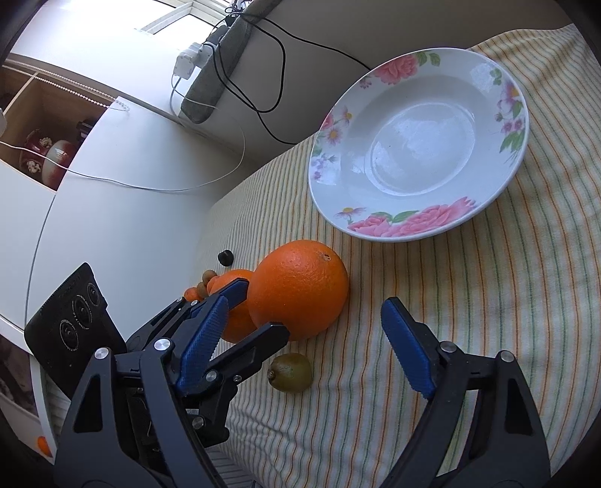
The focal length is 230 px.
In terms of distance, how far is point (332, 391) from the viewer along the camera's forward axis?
0.434 ft

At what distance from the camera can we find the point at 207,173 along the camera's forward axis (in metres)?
0.554

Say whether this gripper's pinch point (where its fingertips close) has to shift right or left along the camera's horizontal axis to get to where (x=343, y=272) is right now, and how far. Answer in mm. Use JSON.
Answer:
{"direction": "right", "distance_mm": 26}

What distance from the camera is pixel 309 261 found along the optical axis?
13.5 centimetres

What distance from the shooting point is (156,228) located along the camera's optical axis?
44.4 centimetres

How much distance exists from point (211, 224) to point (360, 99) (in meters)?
0.398

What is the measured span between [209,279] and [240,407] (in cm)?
21.0

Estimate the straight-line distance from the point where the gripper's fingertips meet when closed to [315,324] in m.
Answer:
0.019

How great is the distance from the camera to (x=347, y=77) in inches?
14.09

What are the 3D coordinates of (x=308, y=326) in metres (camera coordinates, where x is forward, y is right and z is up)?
(0.134, 0.004, -0.054)

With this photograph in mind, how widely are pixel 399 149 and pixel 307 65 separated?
315mm

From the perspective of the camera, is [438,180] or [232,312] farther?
[232,312]

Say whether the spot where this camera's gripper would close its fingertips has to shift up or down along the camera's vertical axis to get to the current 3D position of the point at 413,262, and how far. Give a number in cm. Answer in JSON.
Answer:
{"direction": "up", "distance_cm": 2.0}

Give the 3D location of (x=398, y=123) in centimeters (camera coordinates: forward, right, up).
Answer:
(16.7, 8.2, 9.6)

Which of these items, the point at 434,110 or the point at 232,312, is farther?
the point at 232,312

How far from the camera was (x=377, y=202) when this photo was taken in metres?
0.149

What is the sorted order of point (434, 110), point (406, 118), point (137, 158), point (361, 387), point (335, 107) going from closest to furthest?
point (361, 387)
point (434, 110)
point (406, 118)
point (335, 107)
point (137, 158)

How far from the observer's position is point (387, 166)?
6.48 inches

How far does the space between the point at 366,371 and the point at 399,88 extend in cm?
22.4

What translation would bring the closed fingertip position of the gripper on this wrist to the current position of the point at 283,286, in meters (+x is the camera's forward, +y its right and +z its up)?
(0.001, -0.011, 0.008)

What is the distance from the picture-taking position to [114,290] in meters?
0.351

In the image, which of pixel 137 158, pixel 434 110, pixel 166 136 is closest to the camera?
pixel 434 110

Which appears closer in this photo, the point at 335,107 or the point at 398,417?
the point at 398,417

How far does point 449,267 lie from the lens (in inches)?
4.39

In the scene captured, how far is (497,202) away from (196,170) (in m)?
0.598

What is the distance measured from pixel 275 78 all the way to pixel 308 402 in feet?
1.625

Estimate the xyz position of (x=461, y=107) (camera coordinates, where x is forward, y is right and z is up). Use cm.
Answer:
(11.9, 11.7, 9.5)
